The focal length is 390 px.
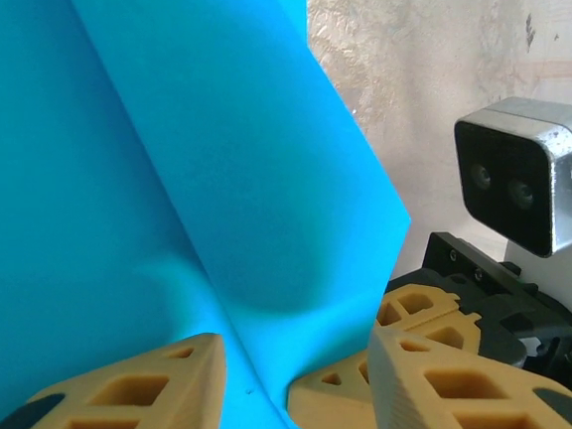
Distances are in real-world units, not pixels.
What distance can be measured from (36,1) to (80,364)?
70 millimetres

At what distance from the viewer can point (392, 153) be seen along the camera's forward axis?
0.165m

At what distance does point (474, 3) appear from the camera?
0.197 m

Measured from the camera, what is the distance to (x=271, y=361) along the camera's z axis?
112 millimetres

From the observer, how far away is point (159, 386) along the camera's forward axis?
7.3 cm

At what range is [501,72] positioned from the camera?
256 millimetres

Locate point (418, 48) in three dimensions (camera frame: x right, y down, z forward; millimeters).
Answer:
(57, -71, 163)

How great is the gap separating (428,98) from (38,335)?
17.4cm

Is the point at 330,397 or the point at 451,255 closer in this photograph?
the point at 330,397

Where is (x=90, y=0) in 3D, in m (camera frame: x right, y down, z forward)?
(-0.032, -0.035, 0.063)

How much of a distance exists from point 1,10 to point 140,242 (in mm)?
48

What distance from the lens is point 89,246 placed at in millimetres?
78

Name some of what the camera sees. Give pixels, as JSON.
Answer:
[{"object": "paper", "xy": [175, 168]}]

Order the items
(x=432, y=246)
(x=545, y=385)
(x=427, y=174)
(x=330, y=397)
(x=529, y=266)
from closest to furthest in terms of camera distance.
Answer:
(x=545, y=385) < (x=330, y=397) < (x=529, y=266) < (x=432, y=246) < (x=427, y=174)

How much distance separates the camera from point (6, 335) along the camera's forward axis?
7.1 cm

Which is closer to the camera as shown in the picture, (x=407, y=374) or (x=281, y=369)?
(x=407, y=374)

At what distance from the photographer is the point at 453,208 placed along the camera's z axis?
237mm

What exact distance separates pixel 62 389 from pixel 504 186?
0.129 m
